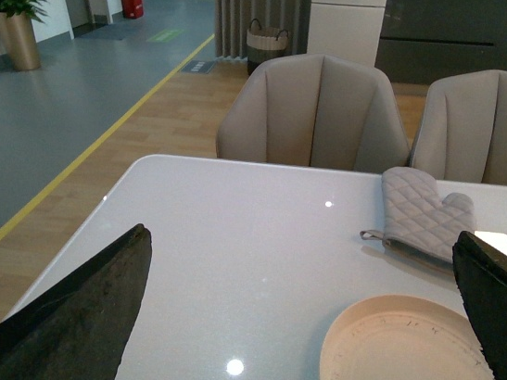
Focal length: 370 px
gripper cam: up or down to line up with the round cream ceramic plate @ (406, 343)?
1) down 2) up

1

In which lateral direction, left or right, does the round cream ceramic plate sit relative to the gripper?
1) right 2) left

1

